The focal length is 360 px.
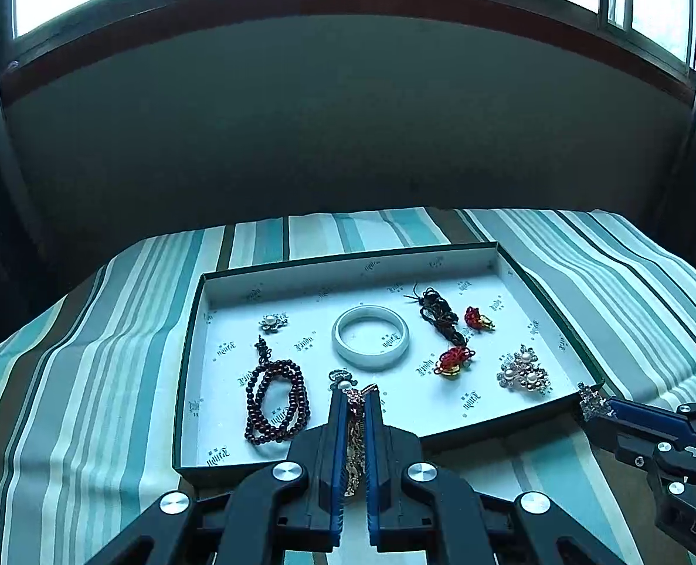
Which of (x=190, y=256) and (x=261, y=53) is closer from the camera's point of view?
(x=190, y=256)

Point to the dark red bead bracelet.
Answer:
[277,403]

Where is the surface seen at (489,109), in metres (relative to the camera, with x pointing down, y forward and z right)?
(-0.395, 0.700, 0.312)

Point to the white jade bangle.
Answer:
[370, 336]

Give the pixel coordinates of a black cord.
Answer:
(435, 312)

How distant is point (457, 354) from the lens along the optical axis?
0.289 m

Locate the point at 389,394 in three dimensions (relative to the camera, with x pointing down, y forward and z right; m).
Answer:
(0.089, 0.276, 0.033)

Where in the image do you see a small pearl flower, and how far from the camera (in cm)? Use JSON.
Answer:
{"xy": [272, 320], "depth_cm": 33.5}

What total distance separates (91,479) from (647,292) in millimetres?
668

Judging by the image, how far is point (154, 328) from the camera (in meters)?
0.354

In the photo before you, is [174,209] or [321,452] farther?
[174,209]

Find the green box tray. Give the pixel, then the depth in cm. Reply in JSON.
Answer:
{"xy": [485, 432], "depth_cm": 22.6}

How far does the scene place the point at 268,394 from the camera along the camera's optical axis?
10.83 inches

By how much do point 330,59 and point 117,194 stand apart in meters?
0.523

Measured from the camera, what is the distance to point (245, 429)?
0.817 feet

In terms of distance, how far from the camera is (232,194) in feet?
2.380

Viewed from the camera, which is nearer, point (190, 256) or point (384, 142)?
point (190, 256)

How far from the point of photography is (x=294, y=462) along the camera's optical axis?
76 millimetres

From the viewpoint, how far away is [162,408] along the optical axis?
0.860ft

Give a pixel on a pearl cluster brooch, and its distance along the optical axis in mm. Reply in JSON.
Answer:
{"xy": [523, 371], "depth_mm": 272}

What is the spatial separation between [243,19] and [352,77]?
0.242 meters

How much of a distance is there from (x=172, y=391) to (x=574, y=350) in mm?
358

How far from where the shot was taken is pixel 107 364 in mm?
294
